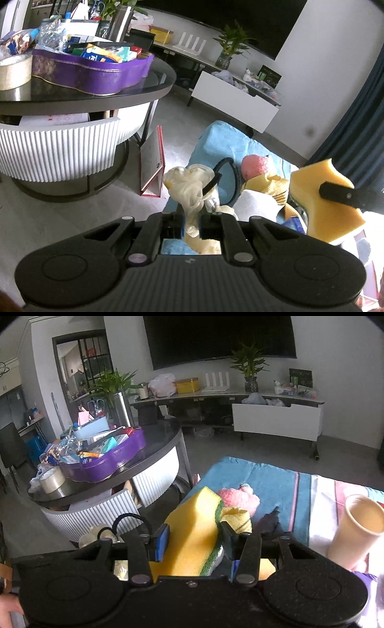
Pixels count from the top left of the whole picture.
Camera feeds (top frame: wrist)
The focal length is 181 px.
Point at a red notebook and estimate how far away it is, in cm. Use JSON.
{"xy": [153, 165], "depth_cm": 63.4}
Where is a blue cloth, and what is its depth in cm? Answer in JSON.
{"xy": [215, 136], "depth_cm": 44.3}
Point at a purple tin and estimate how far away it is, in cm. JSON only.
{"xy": [91, 72], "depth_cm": 22.4}
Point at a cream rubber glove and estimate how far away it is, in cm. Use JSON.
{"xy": [190, 189], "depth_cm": 13.2}
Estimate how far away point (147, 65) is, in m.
0.362
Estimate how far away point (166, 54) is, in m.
1.129
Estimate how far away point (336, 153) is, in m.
1.184
